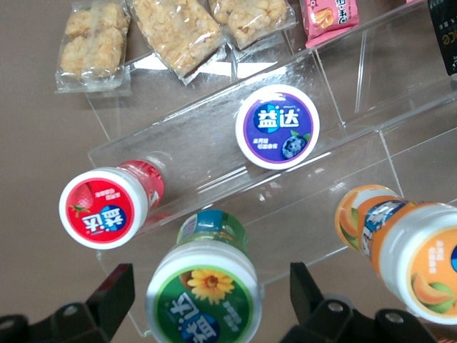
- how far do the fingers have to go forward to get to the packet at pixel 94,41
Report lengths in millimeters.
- About 155 mm along the axis.
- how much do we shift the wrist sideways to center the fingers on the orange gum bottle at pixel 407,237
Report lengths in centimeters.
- That's 9.2 cm right.
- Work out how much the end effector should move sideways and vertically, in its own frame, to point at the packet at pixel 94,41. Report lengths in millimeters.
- The gripper should go 136 mm left and 173 mm up.
